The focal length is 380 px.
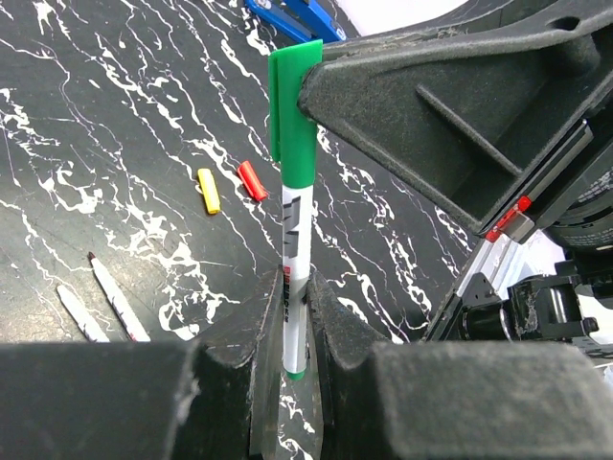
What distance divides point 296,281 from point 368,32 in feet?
2.096

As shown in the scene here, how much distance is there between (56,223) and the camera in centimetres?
27.5

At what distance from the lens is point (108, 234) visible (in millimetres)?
293

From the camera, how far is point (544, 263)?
69.7 centimetres

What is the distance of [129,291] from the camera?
0.940 feet

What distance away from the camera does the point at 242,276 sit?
34.5 centimetres

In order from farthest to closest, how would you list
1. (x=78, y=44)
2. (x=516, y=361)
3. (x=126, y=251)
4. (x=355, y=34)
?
(x=355, y=34)
(x=78, y=44)
(x=126, y=251)
(x=516, y=361)

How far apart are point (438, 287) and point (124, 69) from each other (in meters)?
0.444

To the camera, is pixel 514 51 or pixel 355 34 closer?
pixel 514 51

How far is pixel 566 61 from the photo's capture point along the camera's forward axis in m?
0.116

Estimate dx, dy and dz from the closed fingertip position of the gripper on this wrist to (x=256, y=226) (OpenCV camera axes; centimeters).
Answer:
(-4.1, -2.5, 22.4)

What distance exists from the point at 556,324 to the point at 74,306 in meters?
0.440

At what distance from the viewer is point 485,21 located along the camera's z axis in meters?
0.125

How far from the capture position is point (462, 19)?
12.5 cm

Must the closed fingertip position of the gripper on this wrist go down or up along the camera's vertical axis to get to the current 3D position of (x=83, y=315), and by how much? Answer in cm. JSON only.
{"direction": "down", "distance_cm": 3.9}

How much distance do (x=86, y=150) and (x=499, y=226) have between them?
1.009ft

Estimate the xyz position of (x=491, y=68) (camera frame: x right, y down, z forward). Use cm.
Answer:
(5.9, -5.0, 11.5)

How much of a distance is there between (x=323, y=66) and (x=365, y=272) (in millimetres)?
357

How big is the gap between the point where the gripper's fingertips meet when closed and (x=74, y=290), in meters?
0.199

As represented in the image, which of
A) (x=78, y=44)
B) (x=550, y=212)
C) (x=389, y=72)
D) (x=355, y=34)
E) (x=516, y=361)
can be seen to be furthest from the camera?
(x=355, y=34)

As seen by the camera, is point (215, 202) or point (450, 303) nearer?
point (215, 202)

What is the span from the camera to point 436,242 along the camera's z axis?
535 mm

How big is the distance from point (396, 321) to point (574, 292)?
183mm

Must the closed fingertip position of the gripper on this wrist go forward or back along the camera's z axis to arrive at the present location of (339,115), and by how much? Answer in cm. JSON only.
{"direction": "back", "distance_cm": 4.6}

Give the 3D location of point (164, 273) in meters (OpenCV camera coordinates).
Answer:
(-0.111, 0.034, 0.306)

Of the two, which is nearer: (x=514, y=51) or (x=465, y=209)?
(x=514, y=51)

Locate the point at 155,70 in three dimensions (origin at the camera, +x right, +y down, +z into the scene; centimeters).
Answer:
(-14.4, -16.1, 37.2)
